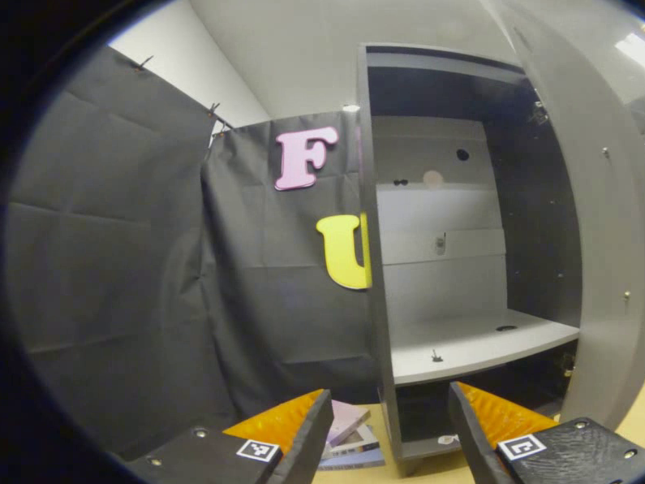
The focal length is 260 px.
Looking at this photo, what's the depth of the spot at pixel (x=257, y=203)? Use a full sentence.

From where the picture was taken, the spot at pixel (x=257, y=203) is about 107.4 cm away.

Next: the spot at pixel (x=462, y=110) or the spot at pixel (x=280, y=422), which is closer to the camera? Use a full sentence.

Of the spot at pixel (x=462, y=110) and the spot at pixel (x=280, y=422), nearest the camera position is the spot at pixel (x=280, y=422).

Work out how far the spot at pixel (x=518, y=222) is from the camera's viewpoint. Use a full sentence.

The camera is separated from the spot at pixel (x=518, y=222) by 50.0 cm.

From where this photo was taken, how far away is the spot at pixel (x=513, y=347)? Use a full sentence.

The camera is separated from the spot at pixel (x=513, y=347) by 31.5 cm.

